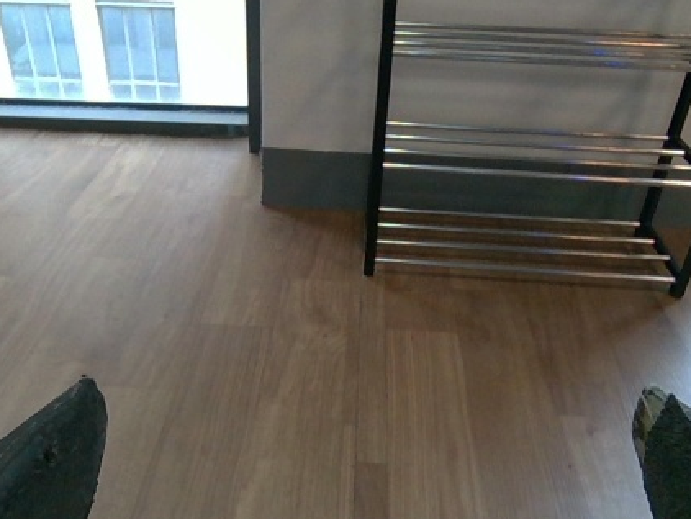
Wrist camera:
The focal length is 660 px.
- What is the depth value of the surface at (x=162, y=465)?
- 0.718 m.
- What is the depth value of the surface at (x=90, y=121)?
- 1.549 m.
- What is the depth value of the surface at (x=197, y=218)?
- 1.199 m.
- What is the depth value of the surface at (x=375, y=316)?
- 0.959 m.
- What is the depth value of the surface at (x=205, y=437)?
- 0.755 m.
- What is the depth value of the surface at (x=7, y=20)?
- 1.564 m.
